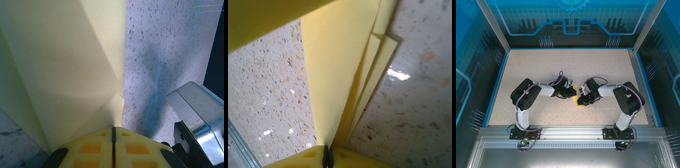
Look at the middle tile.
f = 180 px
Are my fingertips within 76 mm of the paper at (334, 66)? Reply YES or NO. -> YES
